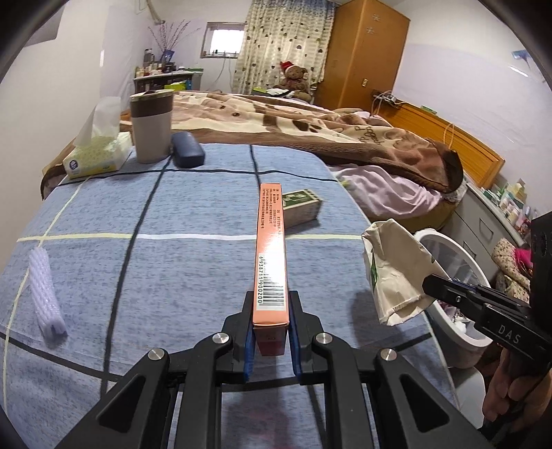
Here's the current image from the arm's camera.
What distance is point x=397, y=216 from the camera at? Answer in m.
0.66
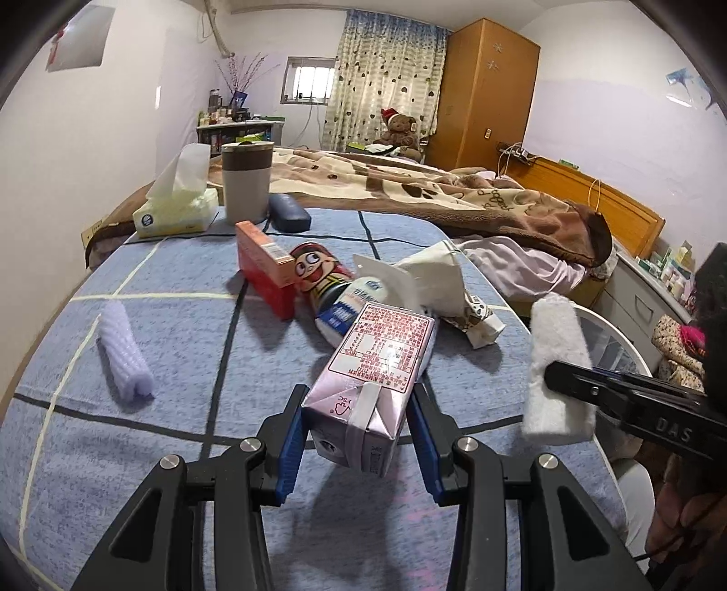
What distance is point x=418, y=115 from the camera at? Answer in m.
2.15
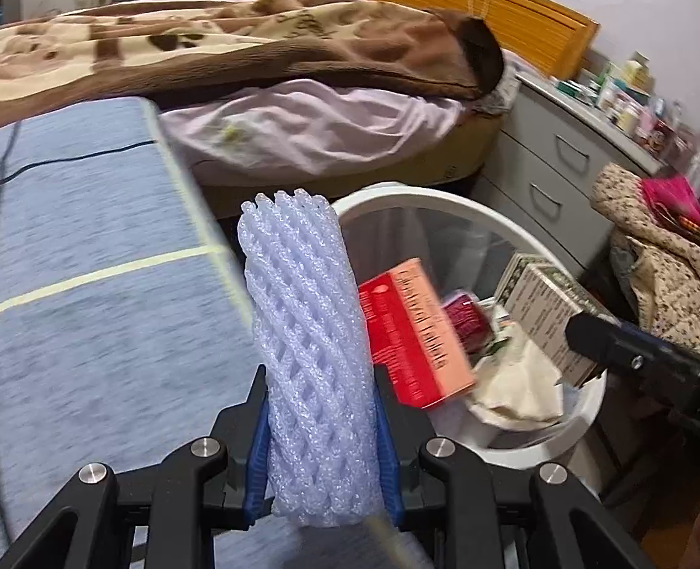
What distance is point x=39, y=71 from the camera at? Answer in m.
0.50
